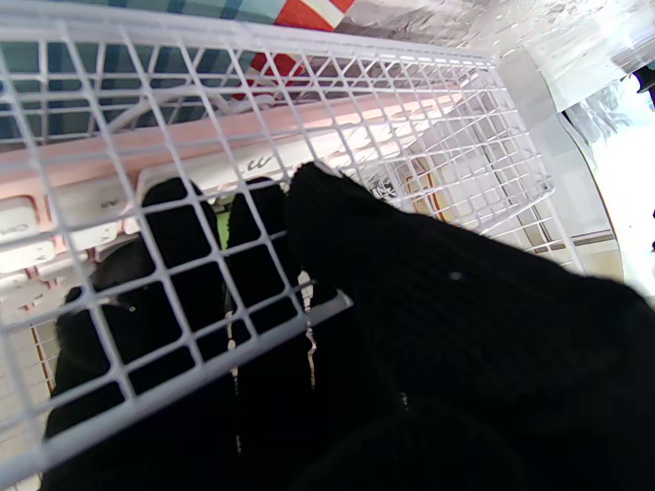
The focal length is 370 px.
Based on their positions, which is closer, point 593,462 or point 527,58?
point 593,462

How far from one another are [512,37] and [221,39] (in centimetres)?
23.9

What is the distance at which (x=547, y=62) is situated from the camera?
1.197 feet

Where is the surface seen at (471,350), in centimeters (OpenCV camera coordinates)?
(1.8, 1.3, 4.9)

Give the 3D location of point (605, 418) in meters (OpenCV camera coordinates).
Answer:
(0.032, 0.020, 0.045)

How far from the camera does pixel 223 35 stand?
0.110 metres

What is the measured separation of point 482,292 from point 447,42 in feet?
0.744

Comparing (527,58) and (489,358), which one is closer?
(489,358)

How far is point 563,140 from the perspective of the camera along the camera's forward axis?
31.36 inches

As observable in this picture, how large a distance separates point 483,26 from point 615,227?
2.360ft

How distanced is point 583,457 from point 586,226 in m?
0.876

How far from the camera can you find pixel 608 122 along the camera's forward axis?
2628 mm

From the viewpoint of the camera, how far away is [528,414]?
48 millimetres

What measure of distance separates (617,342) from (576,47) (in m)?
0.419

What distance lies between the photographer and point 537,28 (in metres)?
0.273

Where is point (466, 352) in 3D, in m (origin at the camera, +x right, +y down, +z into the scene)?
(0.018, 0.014, 0.050)

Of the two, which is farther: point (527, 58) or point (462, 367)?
point (527, 58)

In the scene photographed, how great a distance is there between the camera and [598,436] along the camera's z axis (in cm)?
4.5

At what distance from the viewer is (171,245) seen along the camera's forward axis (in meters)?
0.084

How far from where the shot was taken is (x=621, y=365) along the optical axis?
4.5cm
